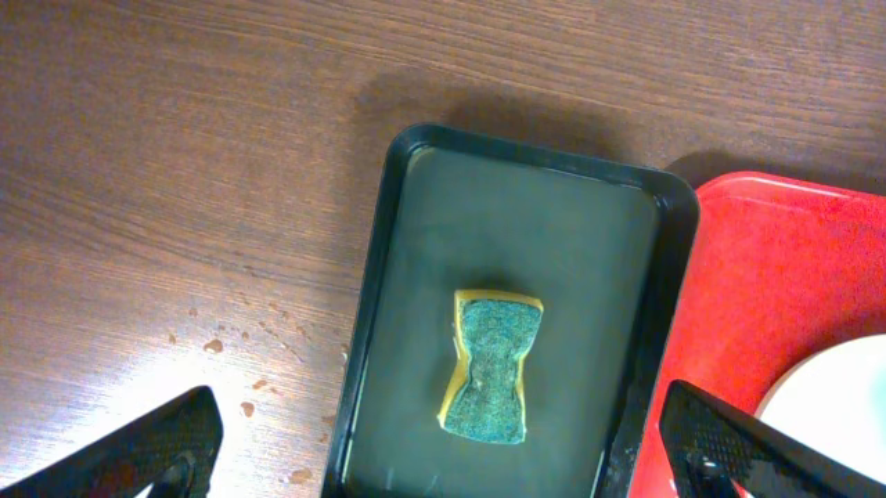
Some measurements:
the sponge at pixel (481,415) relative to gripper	24 millimeters to the right; 149 millimeters down; 140 millimeters forward
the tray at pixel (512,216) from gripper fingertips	223 millimeters
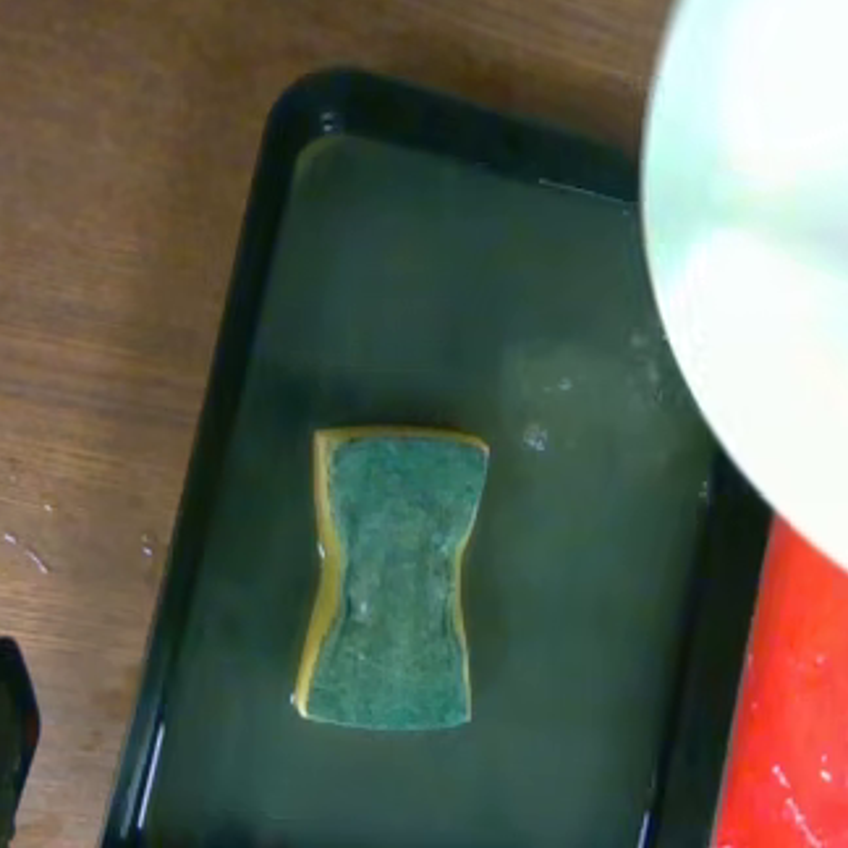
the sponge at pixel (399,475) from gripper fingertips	176 millimeters
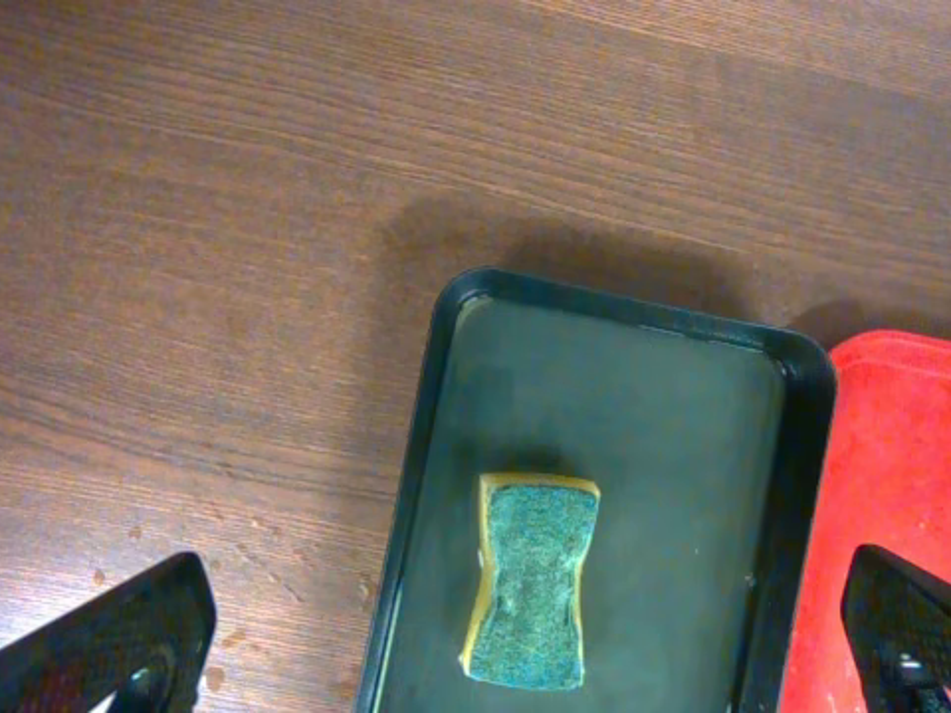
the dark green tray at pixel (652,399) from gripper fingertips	242 millimeters
